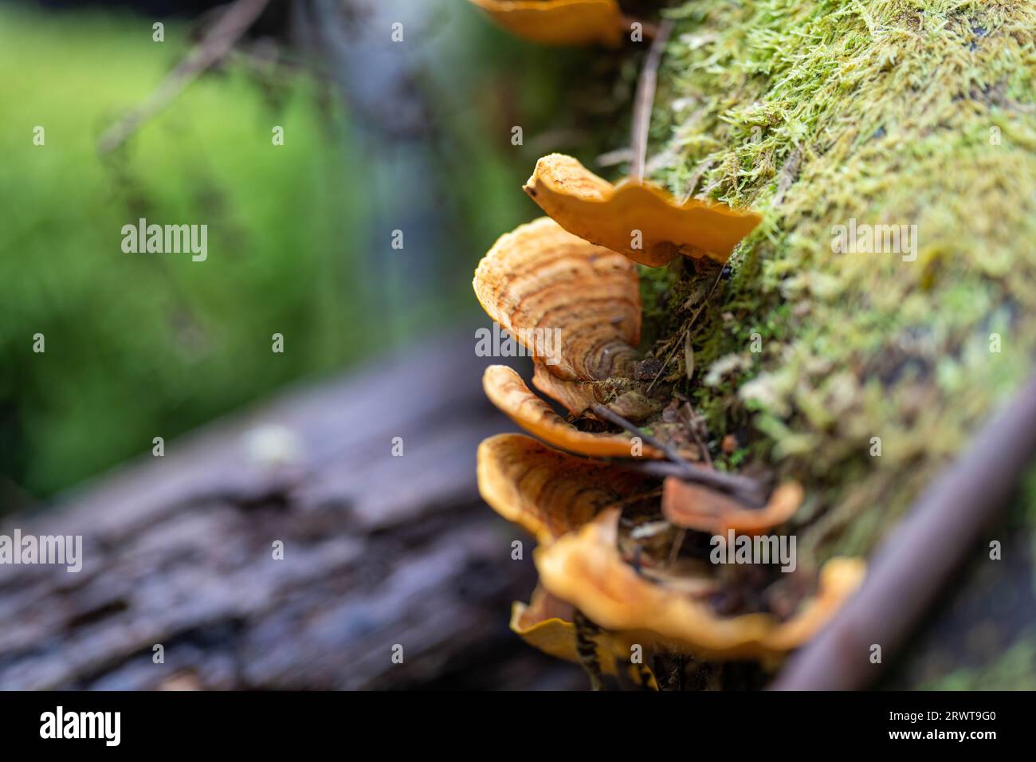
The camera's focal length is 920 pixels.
Q1. What's the as-the-crow-flies distance from the dark twig at (x=684, y=466) to the bracket fungus cap at (x=670, y=607), in inches?
A1. 1.4 inches

Q2. How far from the camera would you say the dark twig at (x=684, y=466) is, in inches?
A2. 6.4 inches

